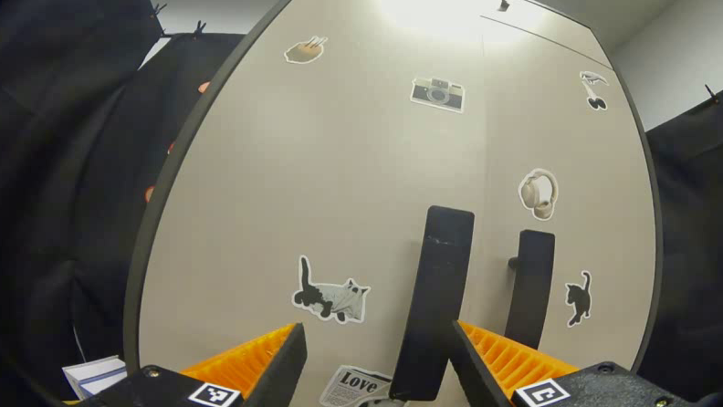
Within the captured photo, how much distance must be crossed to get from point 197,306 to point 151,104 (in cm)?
86.6

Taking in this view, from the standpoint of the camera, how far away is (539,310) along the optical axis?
0.156 metres

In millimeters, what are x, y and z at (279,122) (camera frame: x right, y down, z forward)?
(-68, -74, 224)

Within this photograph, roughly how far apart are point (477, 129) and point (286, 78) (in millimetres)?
181

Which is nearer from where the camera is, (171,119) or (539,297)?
(539,297)

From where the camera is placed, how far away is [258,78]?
0.239 metres

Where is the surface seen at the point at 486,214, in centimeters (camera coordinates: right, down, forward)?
(9.5, 1.1, 20.8)

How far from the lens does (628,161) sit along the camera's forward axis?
22.9cm

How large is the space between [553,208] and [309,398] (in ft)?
0.838

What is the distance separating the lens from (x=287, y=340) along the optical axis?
123mm

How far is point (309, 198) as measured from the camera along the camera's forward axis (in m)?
0.206

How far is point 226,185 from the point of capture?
0.206m

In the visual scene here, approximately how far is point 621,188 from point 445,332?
259 mm

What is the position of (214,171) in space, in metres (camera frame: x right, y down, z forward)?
(-0.117, -0.027, 0.208)

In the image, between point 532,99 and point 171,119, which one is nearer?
point 532,99

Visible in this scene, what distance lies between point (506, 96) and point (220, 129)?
0.885ft

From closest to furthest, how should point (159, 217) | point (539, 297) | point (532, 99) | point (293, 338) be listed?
point (293, 338)
point (539, 297)
point (159, 217)
point (532, 99)

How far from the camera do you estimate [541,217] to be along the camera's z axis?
0.685 ft

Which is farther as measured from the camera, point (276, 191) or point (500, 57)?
point (500, 57)

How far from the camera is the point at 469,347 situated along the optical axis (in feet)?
0.366

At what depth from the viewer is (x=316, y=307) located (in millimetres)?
183

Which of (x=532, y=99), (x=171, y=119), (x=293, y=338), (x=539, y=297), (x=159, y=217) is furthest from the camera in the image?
(x=171, y=119)

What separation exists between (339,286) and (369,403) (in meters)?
0.102
